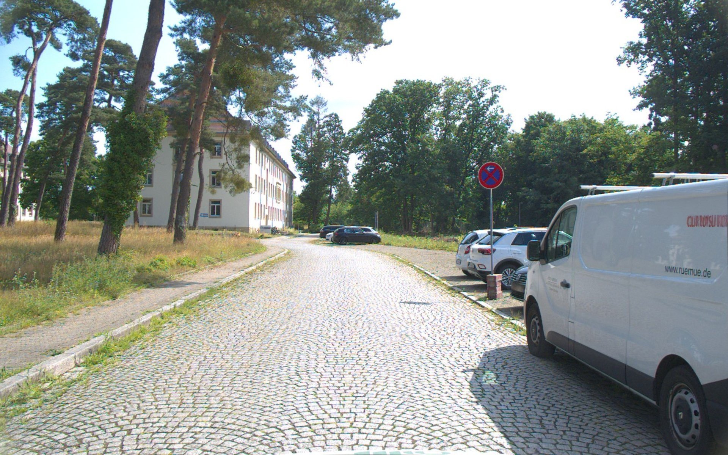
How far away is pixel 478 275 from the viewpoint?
53.7ft

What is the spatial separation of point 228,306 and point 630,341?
27.8ft

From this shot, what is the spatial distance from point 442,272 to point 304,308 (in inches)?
417

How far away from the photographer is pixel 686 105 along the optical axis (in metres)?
54.7

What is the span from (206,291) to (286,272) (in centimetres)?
606

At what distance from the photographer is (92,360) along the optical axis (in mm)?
7081

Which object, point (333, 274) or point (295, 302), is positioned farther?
point (333, 274)

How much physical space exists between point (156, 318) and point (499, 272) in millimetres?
9058

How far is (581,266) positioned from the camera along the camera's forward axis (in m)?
6.28

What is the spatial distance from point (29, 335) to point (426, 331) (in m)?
5.55

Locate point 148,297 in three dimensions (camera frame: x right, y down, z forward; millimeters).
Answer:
(-4522, 1425, 12486)

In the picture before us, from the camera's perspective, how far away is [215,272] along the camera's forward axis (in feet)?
62.1

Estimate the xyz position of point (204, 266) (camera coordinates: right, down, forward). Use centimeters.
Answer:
(-548, 134, 2025)

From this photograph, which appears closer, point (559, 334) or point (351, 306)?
point (559, 334)

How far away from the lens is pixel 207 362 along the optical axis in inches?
276

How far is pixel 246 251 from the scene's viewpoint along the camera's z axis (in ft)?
97.8

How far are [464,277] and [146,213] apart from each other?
6367cm

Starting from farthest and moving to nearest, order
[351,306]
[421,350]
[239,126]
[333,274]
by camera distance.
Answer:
1. [239,126]
2. [333,274]
3. [351,306]
4. [421,350]

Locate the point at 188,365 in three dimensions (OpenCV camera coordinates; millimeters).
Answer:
(-2028, 1508, 6844)

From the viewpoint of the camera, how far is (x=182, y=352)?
756 cm

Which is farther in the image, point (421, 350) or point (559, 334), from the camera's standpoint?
point (421, 350)

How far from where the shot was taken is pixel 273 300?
12.7 meters

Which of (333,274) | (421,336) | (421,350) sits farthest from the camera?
(333,274)
